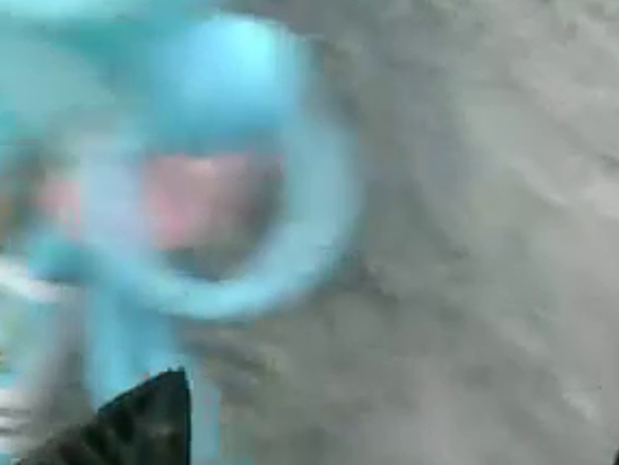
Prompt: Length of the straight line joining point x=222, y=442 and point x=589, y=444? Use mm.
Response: 68 mm

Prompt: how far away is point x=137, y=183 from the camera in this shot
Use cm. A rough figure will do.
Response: 18 cm

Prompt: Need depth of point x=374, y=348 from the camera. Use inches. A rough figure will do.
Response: 7 in

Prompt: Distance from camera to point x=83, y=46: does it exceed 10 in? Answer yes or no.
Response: No

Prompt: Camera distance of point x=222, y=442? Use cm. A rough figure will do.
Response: 17 cm

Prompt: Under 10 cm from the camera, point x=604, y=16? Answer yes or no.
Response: No

